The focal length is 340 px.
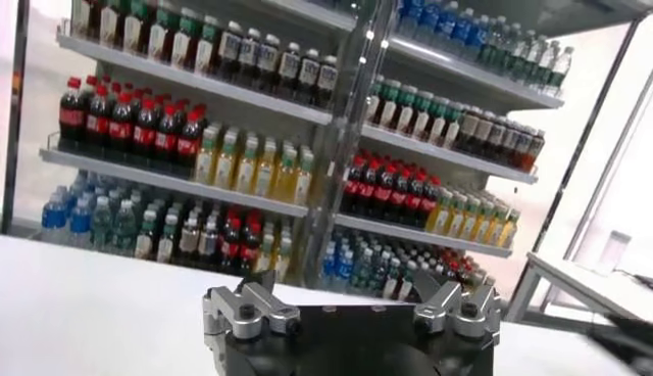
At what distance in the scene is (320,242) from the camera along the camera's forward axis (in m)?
1.246

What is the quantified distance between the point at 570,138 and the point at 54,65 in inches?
109.09

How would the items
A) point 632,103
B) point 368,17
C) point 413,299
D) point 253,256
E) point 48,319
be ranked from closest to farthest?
1. point 48,319
2. point 368,17
3. point 253,256
4. point 413,299
5. point 632,103

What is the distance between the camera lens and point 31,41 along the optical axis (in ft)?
4.645

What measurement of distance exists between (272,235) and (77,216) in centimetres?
68.6

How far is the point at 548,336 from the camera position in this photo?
0.692 m

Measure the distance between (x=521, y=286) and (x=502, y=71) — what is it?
91.1cm

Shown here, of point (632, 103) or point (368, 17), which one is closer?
point (368, 17)

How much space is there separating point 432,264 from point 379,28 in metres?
1.013

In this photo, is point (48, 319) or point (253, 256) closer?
point (48, 319)

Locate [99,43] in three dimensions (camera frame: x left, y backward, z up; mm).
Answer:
(723, -1061, 476)

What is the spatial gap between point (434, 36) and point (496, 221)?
832mm

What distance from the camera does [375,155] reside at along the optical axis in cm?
154.0

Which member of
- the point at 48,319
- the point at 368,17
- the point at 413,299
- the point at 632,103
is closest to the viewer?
the point at 48,319

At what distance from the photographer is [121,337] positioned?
372 mm

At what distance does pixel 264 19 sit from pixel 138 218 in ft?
2.976

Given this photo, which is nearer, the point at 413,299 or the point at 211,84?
the point at 211,84

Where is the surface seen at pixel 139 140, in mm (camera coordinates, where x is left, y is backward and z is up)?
(627, -1119, 177)

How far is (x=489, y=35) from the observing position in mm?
1348

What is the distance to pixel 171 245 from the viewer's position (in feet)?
3.990

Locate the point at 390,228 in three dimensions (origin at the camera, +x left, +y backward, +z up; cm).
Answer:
(-25.8, -136.7, -14.1)

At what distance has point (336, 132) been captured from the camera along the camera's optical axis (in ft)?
3.858

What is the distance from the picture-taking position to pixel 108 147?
1.118 meters
